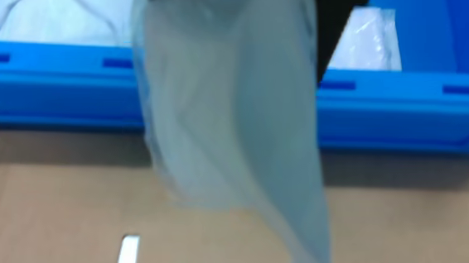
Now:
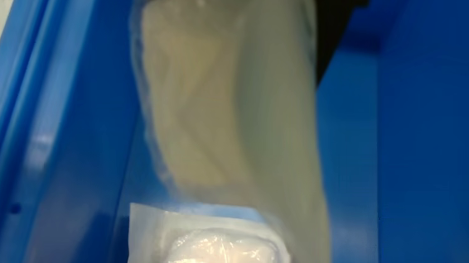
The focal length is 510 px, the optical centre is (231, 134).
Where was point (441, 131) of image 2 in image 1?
out of view
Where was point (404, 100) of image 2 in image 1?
out of view
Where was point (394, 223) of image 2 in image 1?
out of view
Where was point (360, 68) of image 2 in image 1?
out of view
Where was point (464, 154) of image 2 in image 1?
out of view
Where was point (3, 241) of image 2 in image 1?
out of view
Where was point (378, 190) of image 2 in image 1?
out of view
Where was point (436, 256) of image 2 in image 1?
out of view
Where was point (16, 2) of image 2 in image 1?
out of view
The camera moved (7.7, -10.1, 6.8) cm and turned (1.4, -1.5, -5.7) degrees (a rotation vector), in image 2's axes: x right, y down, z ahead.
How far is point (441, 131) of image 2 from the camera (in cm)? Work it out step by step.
Same point in image 1: out of view, so can't triangulate
Depth by eye: about 19.9 cm
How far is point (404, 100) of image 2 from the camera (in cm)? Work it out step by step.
Same point in image 1: out of view, so can't triangulate
Depth by eye: about 24.1 cm
